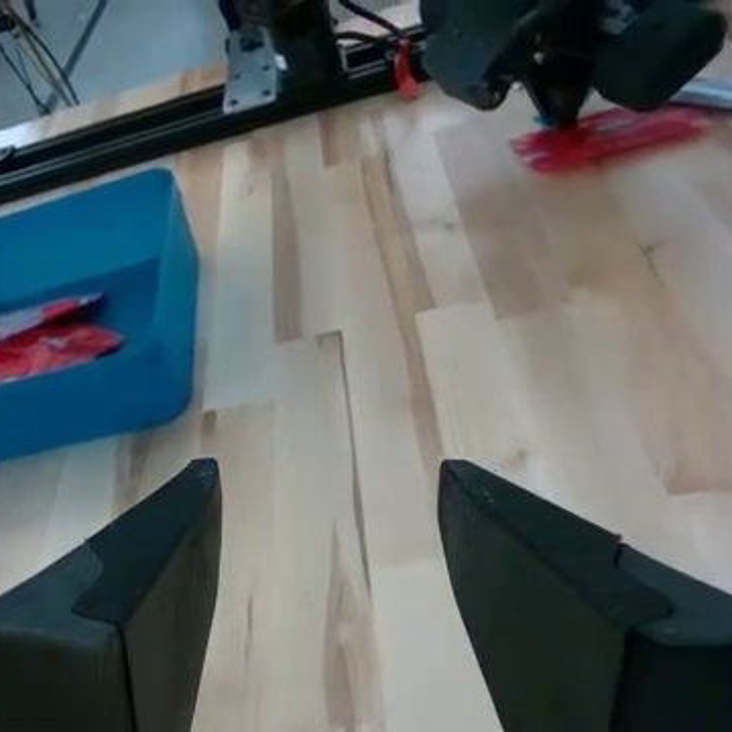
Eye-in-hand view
Question: need to line up on the red strip, how much each way
Tell me briefly.
Answer: 0.214 meters to the right and 0.053 meters up, roughly.

Question: What's the camera depth reading for the red strip? Tell me briefly.
Answer: Approximately 0.433 meters.

